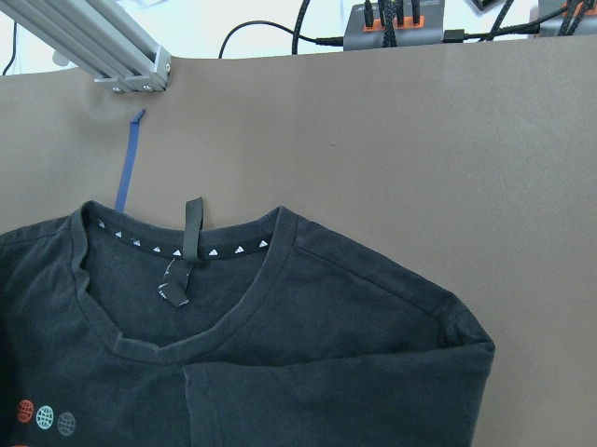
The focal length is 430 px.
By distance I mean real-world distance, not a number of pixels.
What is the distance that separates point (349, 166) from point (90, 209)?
0.23m

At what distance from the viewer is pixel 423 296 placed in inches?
11.01

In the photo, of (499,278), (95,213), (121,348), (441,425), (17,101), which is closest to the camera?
(441,425)

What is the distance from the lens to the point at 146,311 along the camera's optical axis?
34.1 cm

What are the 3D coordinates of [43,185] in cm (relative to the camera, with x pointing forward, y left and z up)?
(41.0, 24.4, 3.5)

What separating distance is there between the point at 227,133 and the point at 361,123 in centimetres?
11.3

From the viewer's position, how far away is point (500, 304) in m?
0.27

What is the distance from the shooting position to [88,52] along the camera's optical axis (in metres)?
0.34

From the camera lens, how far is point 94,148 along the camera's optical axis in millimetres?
400

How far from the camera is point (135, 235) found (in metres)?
0.36

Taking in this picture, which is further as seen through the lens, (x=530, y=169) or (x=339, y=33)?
(x=339, y=33)

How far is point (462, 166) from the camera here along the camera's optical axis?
298 millimetres

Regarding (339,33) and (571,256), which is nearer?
(571,256)

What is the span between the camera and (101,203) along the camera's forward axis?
0.39 m

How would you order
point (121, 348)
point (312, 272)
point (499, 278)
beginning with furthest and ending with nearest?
point (121, 348)
point (312, 272)
point (499, 278)

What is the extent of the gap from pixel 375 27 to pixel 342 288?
0.879 feet

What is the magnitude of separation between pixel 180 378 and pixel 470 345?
8.04 inches

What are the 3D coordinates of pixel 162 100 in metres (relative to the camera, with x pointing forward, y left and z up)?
(0.387, 0.123, 0.110)

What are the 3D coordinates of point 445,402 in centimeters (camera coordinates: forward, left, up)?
(25.1, -8.5, -10.5)

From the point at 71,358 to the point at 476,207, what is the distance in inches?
13.13

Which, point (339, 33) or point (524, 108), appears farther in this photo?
point (339, 33)

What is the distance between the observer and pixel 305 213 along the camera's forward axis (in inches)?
12.80

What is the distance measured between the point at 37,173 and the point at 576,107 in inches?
17.93
